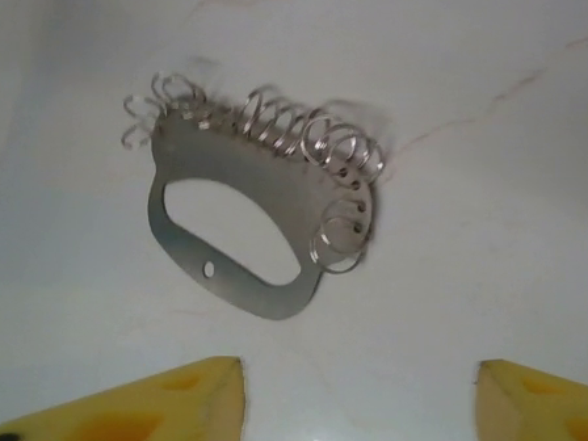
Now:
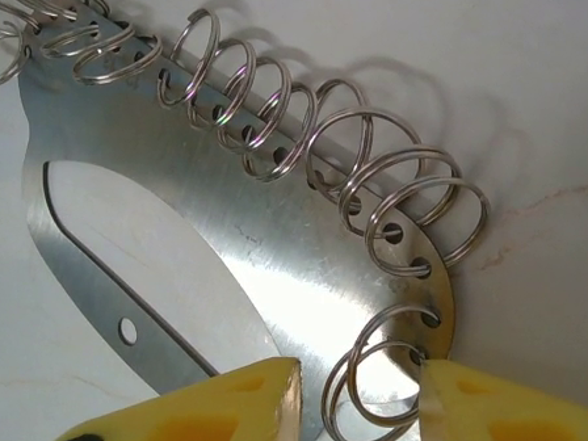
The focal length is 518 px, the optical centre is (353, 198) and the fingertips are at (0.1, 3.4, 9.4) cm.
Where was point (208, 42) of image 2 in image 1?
[256, 105]
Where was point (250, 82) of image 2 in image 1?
[276, 119]
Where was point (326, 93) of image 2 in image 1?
[312, 117]
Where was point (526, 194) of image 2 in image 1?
[402, 143]
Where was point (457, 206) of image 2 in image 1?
[372, 156]
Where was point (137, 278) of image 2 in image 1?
[215, 236]
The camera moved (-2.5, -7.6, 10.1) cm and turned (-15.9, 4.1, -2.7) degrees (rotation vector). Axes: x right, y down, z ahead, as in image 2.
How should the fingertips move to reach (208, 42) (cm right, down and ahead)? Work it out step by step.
In image 1: (256, 105)
Lens distortion: small
Without the rotation = (256, 105) rotated by (15.9, -4.1, 2.7) degrees = (214, -65)
Shift in y = -65 - 42 = -107 px
Pixels from centre = -65 - 198 = -263 px
Depth = (focal length * move down - pixels from centre * move ahead) / shift = (518 * (-7.6) - (-263) * 10.1) / (-107) = (-3936.8 - (-2656.3)) / (-107) = -1280.5 / (-107) = 12.0 cm
Right of the camera = (x - centre x) * depth / focal length = (208 - 353) * 12.0 / 518 = -3.4 cm
Down from the camera = (y - centre y) * depth / focal length = (42 - 198) * 12.0 / 518 = -3.6 cm
Offset = (right, down, depth) - fingertips = (-3.4, -3.6, 12.0) - (0.1, 3.4, 9.4) = (-3.5, -7.0, 2.6) cm
If I closed now, would that point be between the fingertips? no
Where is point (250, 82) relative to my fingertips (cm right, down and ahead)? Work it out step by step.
In image 1: (276, 119)
Lens distortion: small
Without the rotation = (276, 119) rotated by (15.9, -4.1, 2.7) degrees = (237, -46)
Shift in y = -46 - 82 = -128 px
Pixels from centre = -46 - 198 = -244 px
Depth = (focal length * move down - pixels from centre * move ahead) / shift = (518 * (-7.6) - (-244) * 10.1) / (-128) = (-3936.8 - (-2464.4)) / (-128) = -1472.4 / (-128) = 11.5 cm
Right of the camera = (x - centre x) * depth / focal length = (250 - 353) * 11.5 / 518 = -2.3 cm
Down from the camera = (y - centre y) * depth / focal length = (82 - 198) * 11.5 / 518 = -2.6 cm
Offset = (right, down, depth) - fingertips = (-2.3, -2.6, 11.5) - (0.1, 3.4, 9.4) = (-2.4, -6.0, 2.1) cm
If I closed now, would that point be between the fingertips? no
